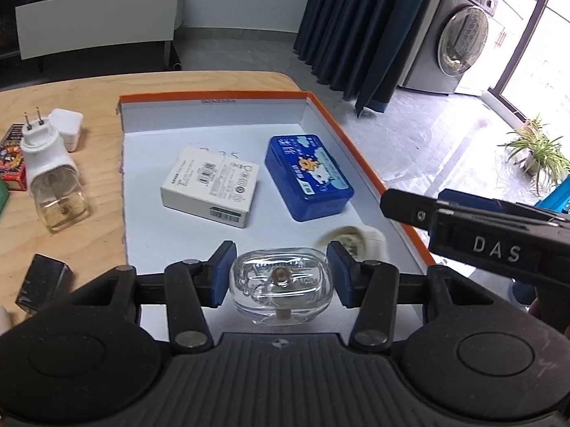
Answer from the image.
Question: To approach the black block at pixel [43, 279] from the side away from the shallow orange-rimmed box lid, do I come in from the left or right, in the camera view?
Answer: left

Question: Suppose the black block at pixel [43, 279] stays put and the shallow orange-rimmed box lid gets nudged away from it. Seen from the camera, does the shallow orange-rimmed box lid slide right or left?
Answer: right

